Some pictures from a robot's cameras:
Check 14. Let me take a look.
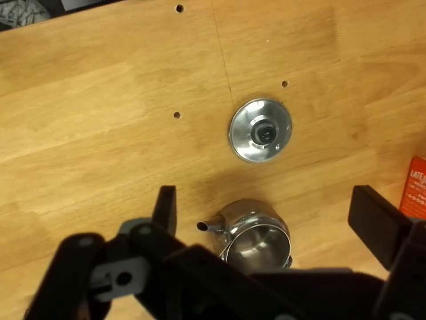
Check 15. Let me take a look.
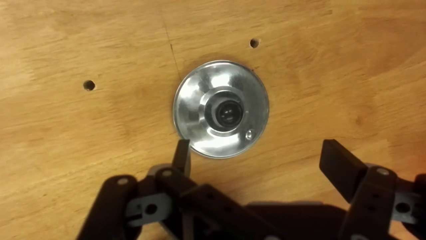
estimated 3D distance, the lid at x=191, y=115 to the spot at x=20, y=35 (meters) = 0.159
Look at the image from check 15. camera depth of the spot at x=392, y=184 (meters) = 0.106
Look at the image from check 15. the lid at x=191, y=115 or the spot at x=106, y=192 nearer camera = spot at x=106, y=192
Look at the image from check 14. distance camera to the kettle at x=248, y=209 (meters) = 0.480
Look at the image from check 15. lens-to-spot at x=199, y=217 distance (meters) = 0.089
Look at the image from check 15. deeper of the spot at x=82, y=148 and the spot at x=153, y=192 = spot at x=82, y=148
